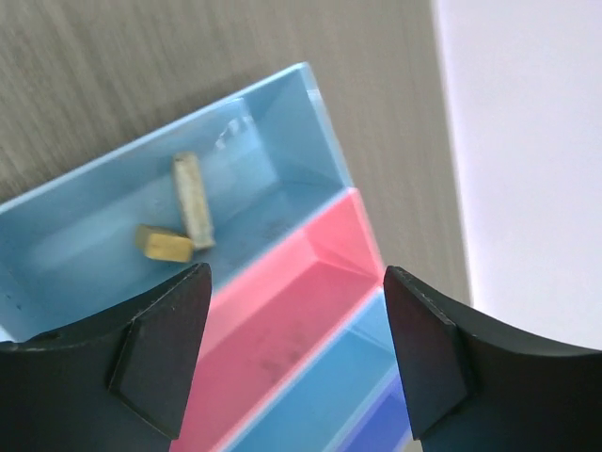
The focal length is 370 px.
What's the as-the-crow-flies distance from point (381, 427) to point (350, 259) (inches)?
6.4
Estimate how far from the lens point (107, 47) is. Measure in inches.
7.6
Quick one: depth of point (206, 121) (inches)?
8.9
